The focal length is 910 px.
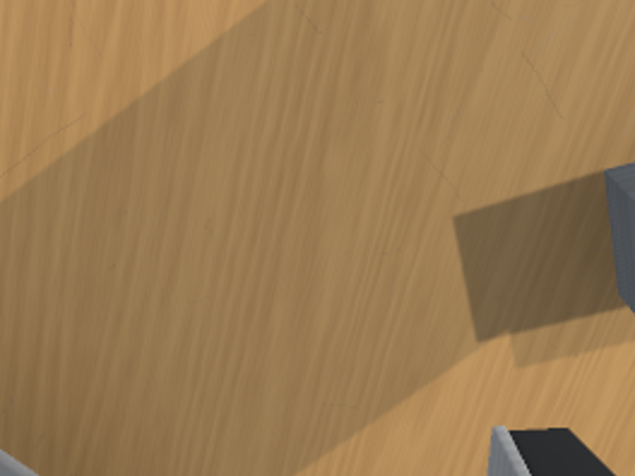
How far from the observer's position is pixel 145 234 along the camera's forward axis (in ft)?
0.72

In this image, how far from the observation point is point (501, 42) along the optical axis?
8.24 inches

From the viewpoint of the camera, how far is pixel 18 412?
0.794ft

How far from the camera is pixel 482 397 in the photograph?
26.2 cm

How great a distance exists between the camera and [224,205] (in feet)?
0.72
